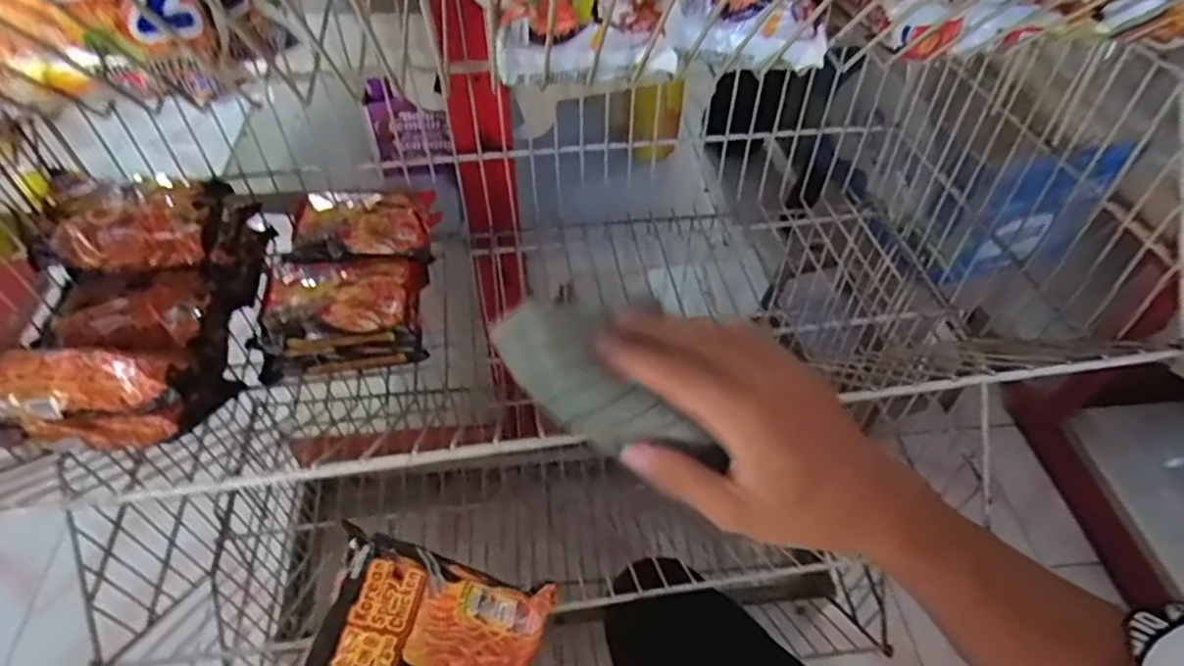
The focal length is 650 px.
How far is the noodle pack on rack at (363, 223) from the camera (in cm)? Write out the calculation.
Opposite edges: (294, 222), (436, 222)
Physical span ≈ 14.4 cm
Apparent span = 436 - 294 = 142 px
Depth = focal length × physical span / apparent span = 650 × 14.4 / 142 = 65.9 cm
